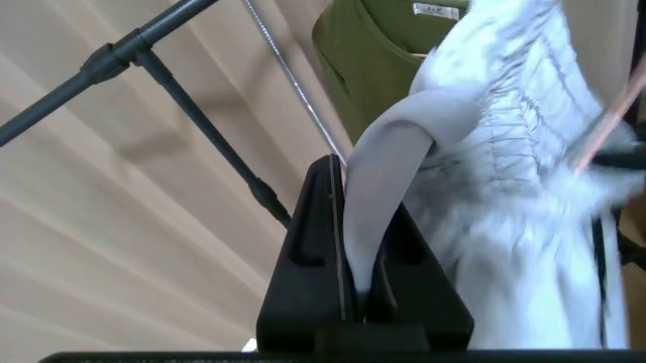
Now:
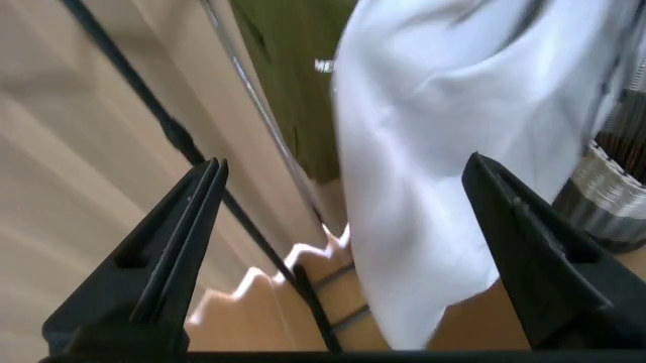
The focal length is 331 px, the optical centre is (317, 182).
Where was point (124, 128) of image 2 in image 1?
[215, 176]
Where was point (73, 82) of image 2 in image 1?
[174, 142]
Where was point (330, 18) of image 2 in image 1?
[404, 71]
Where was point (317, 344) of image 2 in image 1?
out of view
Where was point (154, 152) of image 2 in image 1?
[241, 195]
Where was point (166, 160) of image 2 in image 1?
[250, 201]
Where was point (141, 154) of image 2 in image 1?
[230, 197]
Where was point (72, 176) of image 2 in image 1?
[174, 220]
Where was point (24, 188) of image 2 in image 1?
[139, 231]
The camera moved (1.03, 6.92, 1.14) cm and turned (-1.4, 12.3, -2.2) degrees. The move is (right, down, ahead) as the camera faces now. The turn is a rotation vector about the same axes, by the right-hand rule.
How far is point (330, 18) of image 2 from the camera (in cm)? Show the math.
Match in image 1: (404, 71)
Lens distortion: small
Without the rotation = (404, 71) rotated by (1.4, -12.3, 2.2) degrees = (336, 68)
Disparity in y = 68 − 18 = 50 px
Pixels from centre = 68 − 182 = -114 px
Depth = (focal length × move down − pixels from centre × move ahead) ÷ disparity = (331 × 6.92 − (-114) × 1.14) ÷ 50 = (2290.52 − (-129.96)) ÷ 50 = 2420.48 ÷ 50 = 48.4 cm
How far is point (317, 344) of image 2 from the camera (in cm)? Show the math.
Match in image 1: out of view, so can't triangulate
Estimated depth ≈ 104.2 cm
